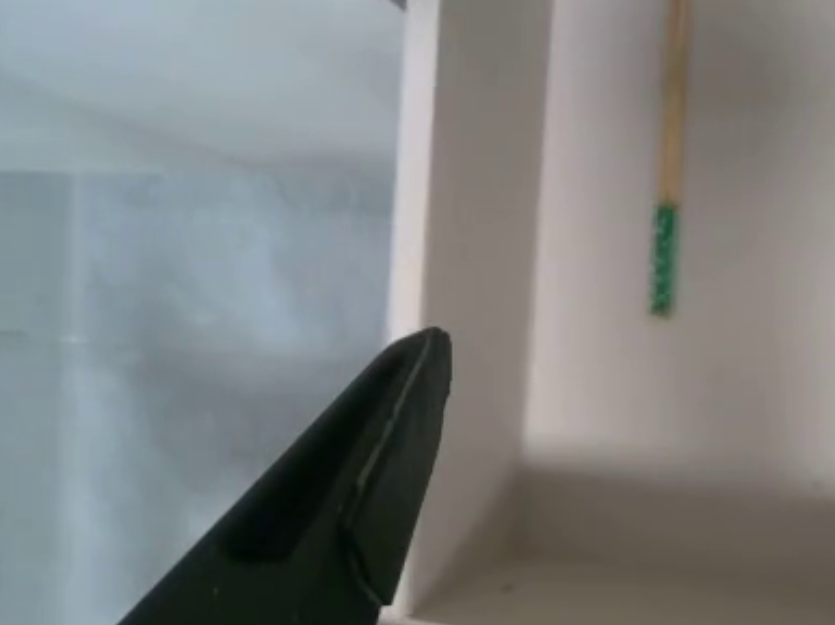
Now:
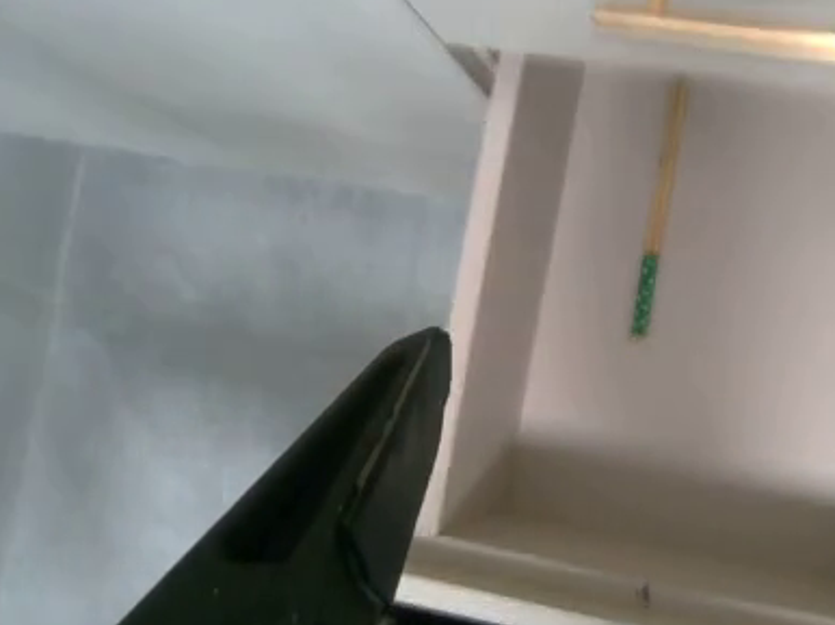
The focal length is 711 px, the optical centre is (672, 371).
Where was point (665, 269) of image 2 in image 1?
[685, 225]
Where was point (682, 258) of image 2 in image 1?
[711, 206]
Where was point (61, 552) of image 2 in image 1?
[117, 602]
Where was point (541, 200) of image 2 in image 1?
[513, 150]
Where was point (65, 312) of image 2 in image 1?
[85, 355]
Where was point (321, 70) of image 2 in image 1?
[193, 10]
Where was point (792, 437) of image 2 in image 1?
out of view
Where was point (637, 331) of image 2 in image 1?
[658, 310]
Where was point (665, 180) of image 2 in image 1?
[677, 106]
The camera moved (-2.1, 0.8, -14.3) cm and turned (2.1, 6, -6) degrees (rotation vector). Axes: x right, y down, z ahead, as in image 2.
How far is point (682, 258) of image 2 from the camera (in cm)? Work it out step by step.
Match in image 1: (711, 206)
Lens distortion: small
Corrected for the turn = (711, 206) rotated by (-2.1, -6, 6) degrees = (652, 234)
Disparity in x = 652 - 682 = -30 px
Pixels from centre = 652 - 672 = -20 px
Depth = (focal length · move right - pixels from centre · move ahead) / disparity = (711 · (-2.1) - (-20) · (-14.3)) / (-30) = (-1493.1 - 286) / (-30) = -1779.1 / (-30) = 59.3 cm
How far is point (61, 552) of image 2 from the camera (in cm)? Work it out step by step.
Match in image 1: (117, 602)
Lens distortion: too large to triangulate
Depth ≈ 108.2 cm
